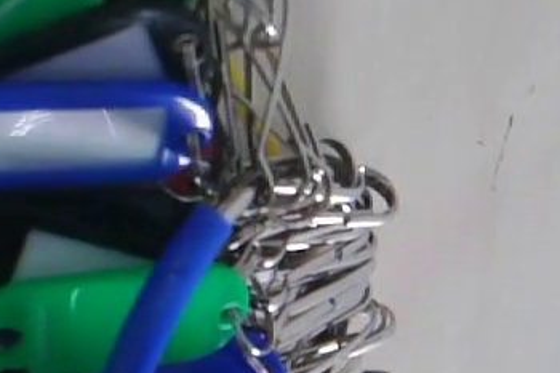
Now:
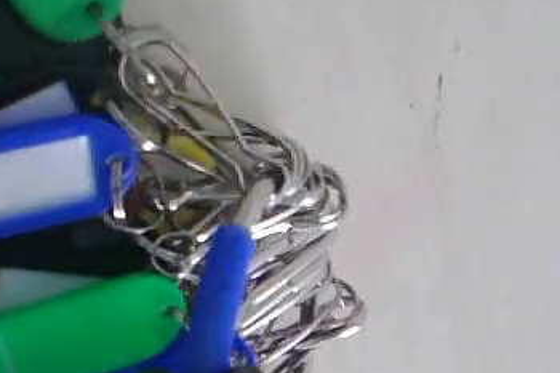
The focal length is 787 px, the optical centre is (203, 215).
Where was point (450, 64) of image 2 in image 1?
[520, 106]
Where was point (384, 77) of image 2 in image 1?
[458, 106]
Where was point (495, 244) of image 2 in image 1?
[519, 298]
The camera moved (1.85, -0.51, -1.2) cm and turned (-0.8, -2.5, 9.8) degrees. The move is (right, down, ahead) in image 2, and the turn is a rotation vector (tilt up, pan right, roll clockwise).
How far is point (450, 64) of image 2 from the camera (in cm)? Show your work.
In image 1: (520, 106)
Lens distortion: small
Without the rotation = (520, 106) rotated by (0.8, 2.5, -9.8) degrees = (537, 36)
Parallax in x = 537 − 450 = 87 px
Pixels from centre = 537 − 203 = 334 px
Depth = (focal length × move right − pixels from centre × move ahead) / parallax = (787 × 1.85 − 334 × (-1.2)) / 87 = (1455.95 − (-400.8)) / 87 = 1856.75 / 87 = 21.3 cm
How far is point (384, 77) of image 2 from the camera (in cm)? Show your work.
In image 1: (458, 106)
Lens distortion: small
Without the rotation = (458, 106) rotated by (0.8, 2.5, -9.8) degrees = (473, 48)
Parallax in x = 473 − 384 = 89 px
Pixels from centre = 473 − 203 = 270 px
Depth = (focal length × move right − pixels from centre × move ahead) / parallax = (787 × 1.85 − 270 × (-1.2)) / 89 = (1455.95 − (-324)) / 89 = 1779.95 / 89 = 20.0 cm
